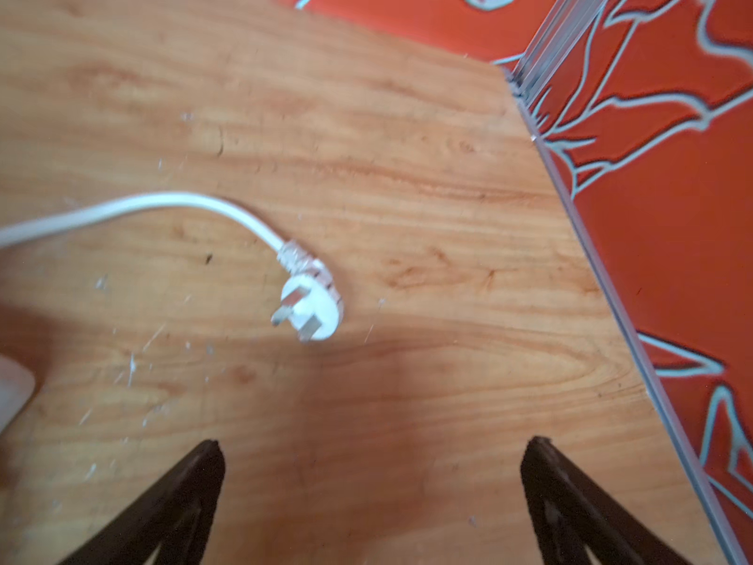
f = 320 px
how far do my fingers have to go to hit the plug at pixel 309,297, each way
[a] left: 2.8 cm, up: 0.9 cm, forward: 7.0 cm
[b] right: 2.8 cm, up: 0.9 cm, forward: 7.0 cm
a
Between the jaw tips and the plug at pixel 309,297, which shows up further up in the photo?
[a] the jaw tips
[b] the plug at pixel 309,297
b
